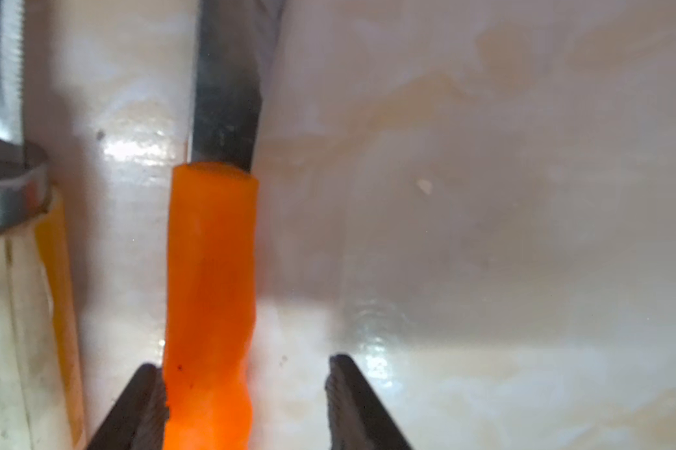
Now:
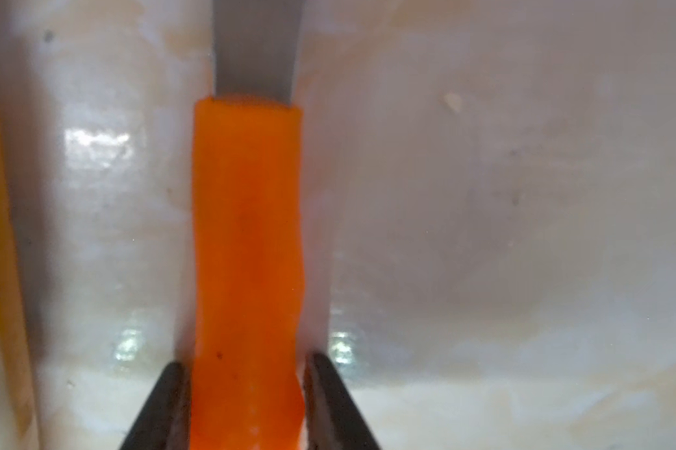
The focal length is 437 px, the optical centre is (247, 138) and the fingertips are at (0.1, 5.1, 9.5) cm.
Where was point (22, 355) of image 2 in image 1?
[76, 378]
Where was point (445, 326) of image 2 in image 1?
[433, 363]
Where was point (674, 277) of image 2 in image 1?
[635, 329]
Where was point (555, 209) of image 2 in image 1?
[521, 268]
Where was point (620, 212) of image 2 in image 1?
[579, 273]
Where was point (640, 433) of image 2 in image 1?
out of view
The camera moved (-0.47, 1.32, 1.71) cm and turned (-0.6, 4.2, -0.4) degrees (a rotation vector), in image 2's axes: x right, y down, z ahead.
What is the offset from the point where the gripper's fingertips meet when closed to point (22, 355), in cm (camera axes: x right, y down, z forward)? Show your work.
Same point in image 1: (76, 378)
Lens distortion: small, but non-square pixels can throw off triangulation
Estimated depth ~ 8.4 cm
Right of the camera ~ -4.3 cm
Down from the camera ~ 3.9 cm
From the fingertips = (right, down, depth) - fingertips = (-4.3, 3.9, 8.4) - (0.1, 5.1, 9.5) = (-4.4, -1.2, -1.1) cm
If I closed now, would that point be between the fingertips? maybe
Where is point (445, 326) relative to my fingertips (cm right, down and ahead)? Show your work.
Same point in image 1: (433, 363)
Lens distortion: small
Corrected for the turn = (433, 363) rotated by (0.6, -4.2, 0.4) degrees = (394, 352)
Shift in x = 394 - 445 = -51 px
Pixels from centre = 394 - 247 = 147 px
Depth = (focal length * move right - pixels from centre * move ahead) / shift = (437 * (-0.47) - 147 * 1.71) / (-51) = (-205.39 - 251.37) / (-51) = -456.76 / (-51) = 9.0 cm
Right of the camera ~ 4.1 cm
Down from the camera ~ 3.6 cm
From the fingertips = (right, down, depth) - fingertips = (4.1, 3.6, 9.0) - (0.1, 5.1, 9.5) = (4.0, -1.5, -0.5) cm
If I closed now, would that point be between the fingertips? maybe
